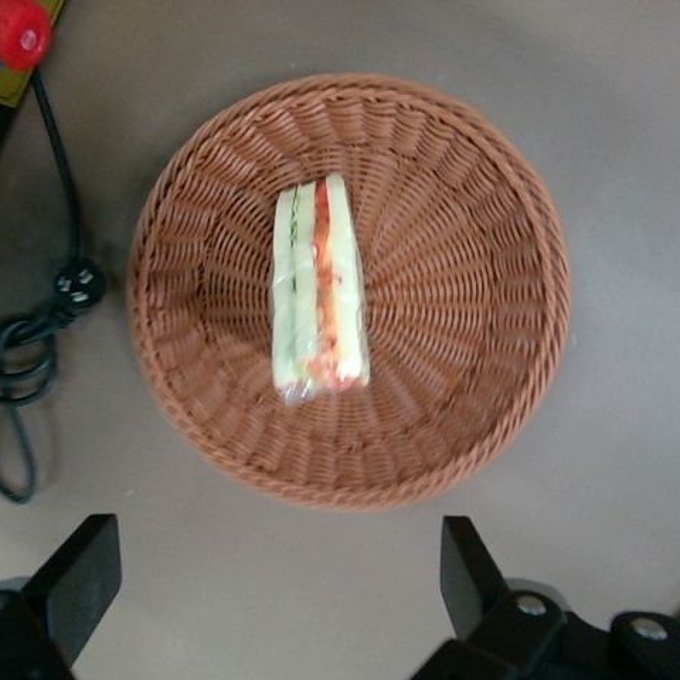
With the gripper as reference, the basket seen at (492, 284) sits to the right.
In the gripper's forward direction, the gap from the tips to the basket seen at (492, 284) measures 0.244 m.
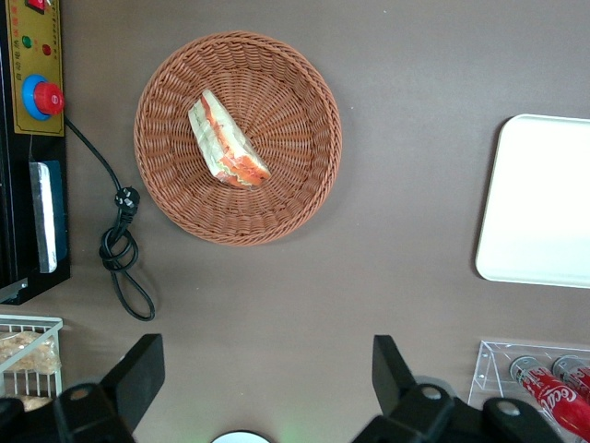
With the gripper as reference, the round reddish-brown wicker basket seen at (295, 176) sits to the right.
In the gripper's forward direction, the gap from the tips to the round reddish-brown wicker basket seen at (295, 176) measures 0.398 m.
